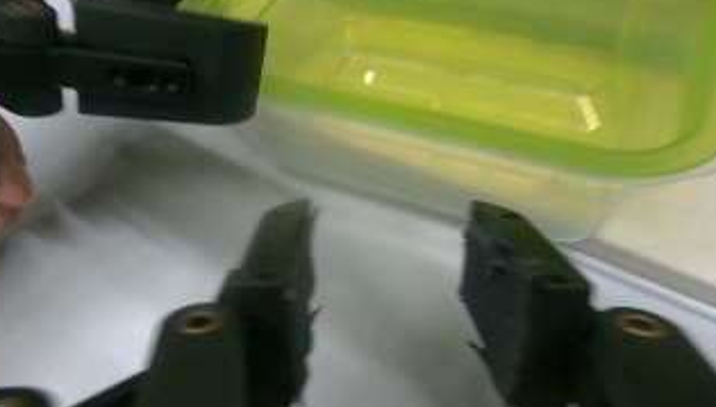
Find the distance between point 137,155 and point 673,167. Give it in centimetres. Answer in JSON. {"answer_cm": 19.9}
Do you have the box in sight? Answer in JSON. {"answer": true}
